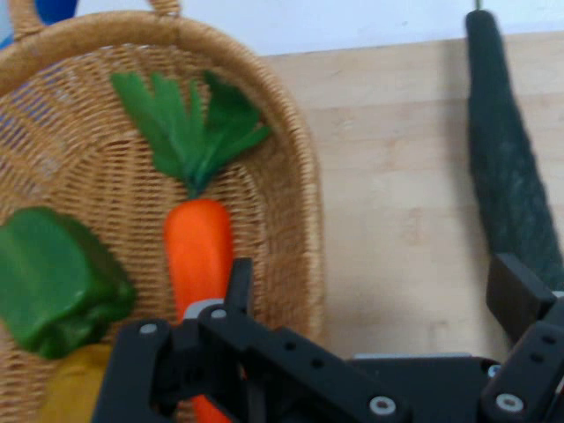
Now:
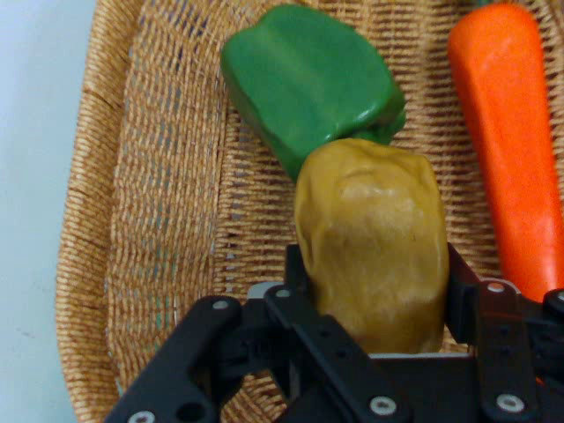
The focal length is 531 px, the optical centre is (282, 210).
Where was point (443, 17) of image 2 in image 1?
[183, 195]
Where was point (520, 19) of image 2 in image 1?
[207, 214]
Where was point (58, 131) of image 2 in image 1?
out of view
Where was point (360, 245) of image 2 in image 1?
out of view
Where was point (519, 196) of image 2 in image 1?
hidden
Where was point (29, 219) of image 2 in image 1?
out of view
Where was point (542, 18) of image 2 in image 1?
[254, 195]
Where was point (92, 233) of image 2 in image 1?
out of view
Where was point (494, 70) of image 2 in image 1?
[187, 256]
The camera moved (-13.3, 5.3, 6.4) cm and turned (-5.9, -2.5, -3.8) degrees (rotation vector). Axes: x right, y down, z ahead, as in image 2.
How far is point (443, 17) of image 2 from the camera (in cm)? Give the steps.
Same point in image 1: (183, 195)
Lens distortion: small
Without the rotation = (183, 195) rotated by (5.9, 2.5, 3.8) degrees = (209, 134)
Parallax in x = 209 - 443 = -234 px
Pixels from centre = 209 - 282 = -73 px
Depth = (focal length × move right - pixels from centre × move ahead) / parallax = (531 × (-13.3) - (-73) × 6.4) / (-234) = (-7062.3 - (-467.2)) / (-234) = -6595.1 / (-234) = 28.2 cm
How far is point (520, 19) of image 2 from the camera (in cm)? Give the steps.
Same point in image 1: (207, 214)
Lens distortion: small
Without the rotation = (207, 214) rotated by (5.9, 2.5, 3.8) degrees = (232, 155)
Parallax in x = 232 - 520 = -288 px
Pixels from centre = 232 - 282 = -50 px
Depth = (focal length × move right - pixels from centre × move ahead) / parallax = (531 × (-13.3) - (-50) × 6.4) / (-288) = (-7062.3 - (-320)) / (-288) = -6742.3 / (-288) = 23.4 cm
